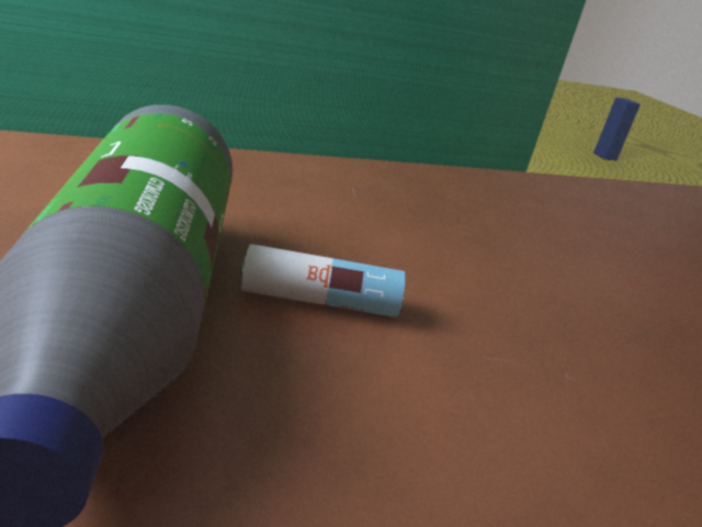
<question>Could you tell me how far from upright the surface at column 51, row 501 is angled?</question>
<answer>0 degrees</answer>
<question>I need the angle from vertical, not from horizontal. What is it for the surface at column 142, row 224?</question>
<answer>70 degrees</answer>
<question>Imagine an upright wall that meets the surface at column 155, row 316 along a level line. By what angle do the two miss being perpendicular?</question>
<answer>57 degrees</answer>
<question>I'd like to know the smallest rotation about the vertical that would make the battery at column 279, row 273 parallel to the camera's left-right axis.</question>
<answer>1 degree</answer>
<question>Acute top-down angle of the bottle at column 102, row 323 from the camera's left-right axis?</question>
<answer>85 degrees</answer>
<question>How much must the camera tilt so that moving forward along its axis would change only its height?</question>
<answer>62 degrees</answer>
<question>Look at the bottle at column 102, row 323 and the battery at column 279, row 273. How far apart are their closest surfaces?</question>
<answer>1.3 cm</answer>
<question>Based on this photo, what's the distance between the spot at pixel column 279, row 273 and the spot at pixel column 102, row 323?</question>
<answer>10.8 cm</answer>
